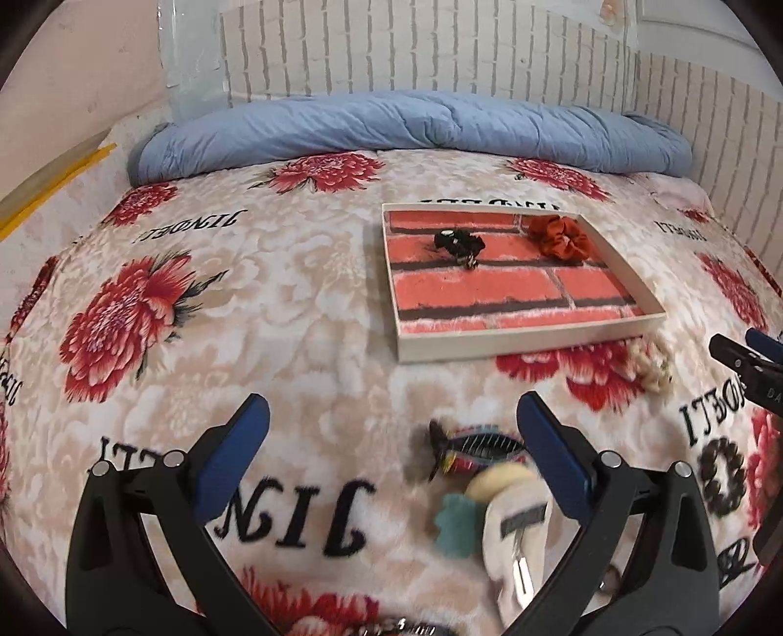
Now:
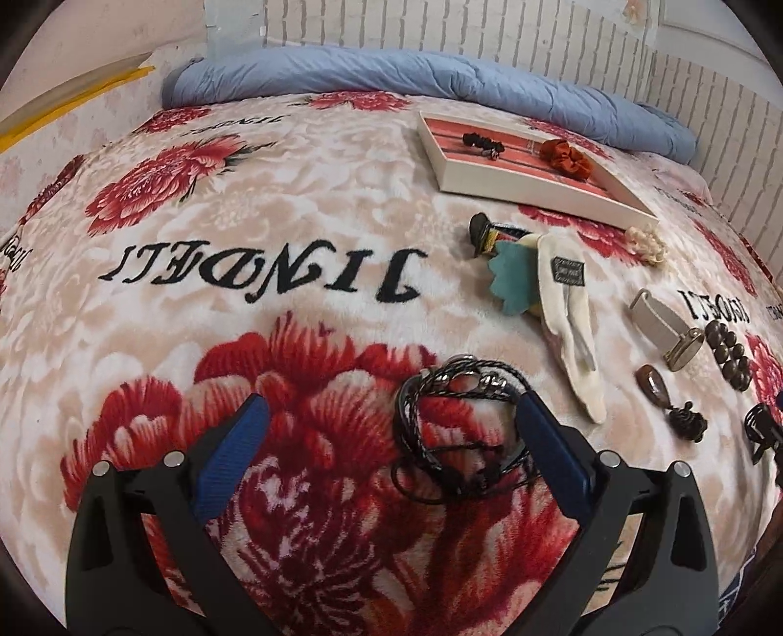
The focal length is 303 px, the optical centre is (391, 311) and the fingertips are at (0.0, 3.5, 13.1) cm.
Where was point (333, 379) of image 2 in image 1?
[296, 623]
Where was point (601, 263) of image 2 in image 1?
[588, 425]
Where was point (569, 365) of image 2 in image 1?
[504, 606]
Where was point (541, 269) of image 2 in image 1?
[487, 534]
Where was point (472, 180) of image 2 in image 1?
[437, 349]
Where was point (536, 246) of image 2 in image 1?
[486, 508]
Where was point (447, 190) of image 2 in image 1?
[406, 360]
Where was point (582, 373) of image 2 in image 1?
[516, 609]
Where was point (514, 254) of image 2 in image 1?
[462, 508]
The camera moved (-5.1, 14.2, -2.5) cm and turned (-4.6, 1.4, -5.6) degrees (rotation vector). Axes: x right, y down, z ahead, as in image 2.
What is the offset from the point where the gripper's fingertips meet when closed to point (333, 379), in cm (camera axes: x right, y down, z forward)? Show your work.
Match in image 1: (296, 623)
Lens distortion: too large to triangulate
Estimated depth ~ 13.9 cm
Right of the camera = (x - centre x) * depth / focal length = (333 - 391) * 13.9 / 303 = -2.7 cm
Down from the camera = (y - centre y) * depth / focal length = (379 - 311) * 13.9 / 303 = 3.1 cm
From the fingertips = (right, down, depth) - fingertips = (-2.7, 3.1, 13.9) - (0.0, 3.5, 13.1) = (-2.7, -0.4, 0.8) cm
Would closing now pinch that exact spot? maybe
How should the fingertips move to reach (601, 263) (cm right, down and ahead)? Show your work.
Match in image 1: (588, 425)
Lens distortion: too large to triangulate
Estimated depth ~ 23.9 cm
Right of the camera ~ 20.3 cm
Down from the camera ~ -4.6 cm
From the fingertips = (right, down, depth) - fingertips = (20.3, -4.6, 23.9) - (0.0, 3.5, 13.1) = (20.3, -8.1, 10.8) cm
Would closing now pinch that exact spot? no
